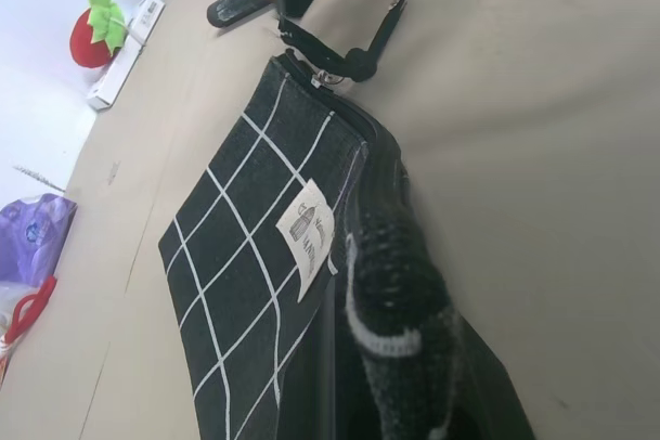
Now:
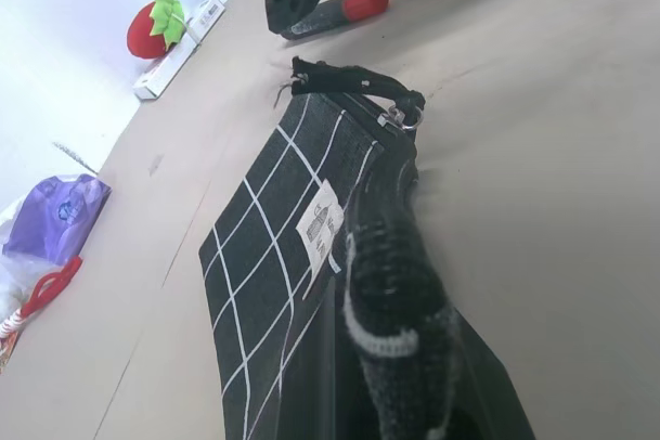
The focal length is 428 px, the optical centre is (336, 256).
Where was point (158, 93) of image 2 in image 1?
[111, 101]
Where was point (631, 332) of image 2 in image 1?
[513, 263]
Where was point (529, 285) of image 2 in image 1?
[428, 233]
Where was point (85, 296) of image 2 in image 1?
[61, 313]
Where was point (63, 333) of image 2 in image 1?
[46, 352]
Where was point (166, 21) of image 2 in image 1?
[105, 26]
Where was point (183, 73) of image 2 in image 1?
[132, 77]
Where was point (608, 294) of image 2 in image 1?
[494, 230]
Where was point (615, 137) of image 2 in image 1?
[498, 75]
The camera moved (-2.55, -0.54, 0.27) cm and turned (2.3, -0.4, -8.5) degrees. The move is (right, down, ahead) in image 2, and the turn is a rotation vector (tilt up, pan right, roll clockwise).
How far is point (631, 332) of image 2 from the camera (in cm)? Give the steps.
Same point in image 1: (513, 263)
Lens distortion: small
Without the rotation = (513, 263) rotated by (-2.3, 0.4, 8.5) degrees = (513, 307)
Parallax in x = 513 − 631 = -118 px
Pixels from centre = 513 − 336 = 177 px
Depth = (focal length × move right − pixels from centre × move ahead) ÷ parallax = (428 × (-2.55) − 177 × 0.27) ÷ (-118) = (-1091.4 − 47.79) ÷ (-118) = -1139.19 ÷ (-118) = 9.7 cm
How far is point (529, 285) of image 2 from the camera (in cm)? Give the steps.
Same point in image 1: (428, 233)
Lens distortion: small
Without the rotation = (428, 233) rotated by (-2.3, 0.4, 8.5) degrees = (432, 264)
Parallax in x = 432 − 529 = -97 px
Pixels from centre = 432 − 336 = 96 px
Depth = (focal length × move right − pixels from centre × move ahead) ÷ parallax = (428 × (-2.55) − 96 × 0.27) ÷ (-97) = (-1091.4 − 25.92) ÷ (-97) = -1117.32 ÷ (-97) = 11.5 cm
